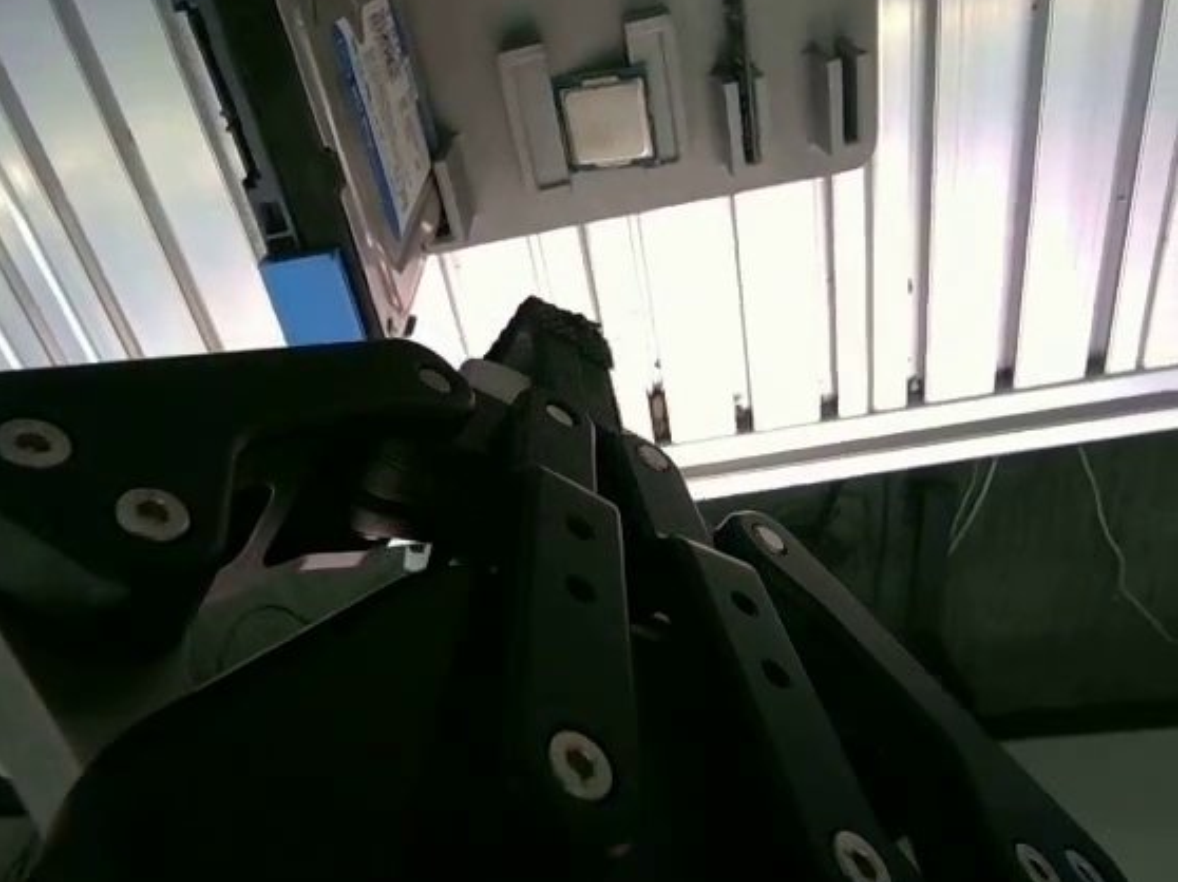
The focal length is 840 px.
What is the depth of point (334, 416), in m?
0.100
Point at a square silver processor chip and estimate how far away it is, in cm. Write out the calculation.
Pixel: (609, 125)
Opposite edges: (600, 80), (611, 165)
Apparent span = sqrt((611 - 600)**2 + (165 - 80)**2) = 86 px
Physical span ~ 3.2 cm
Depth = focal length * physical span / apparent span = 840 * 3.2 / 86 = 31.3 cm
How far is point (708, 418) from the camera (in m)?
0.406
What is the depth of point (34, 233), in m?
0.370
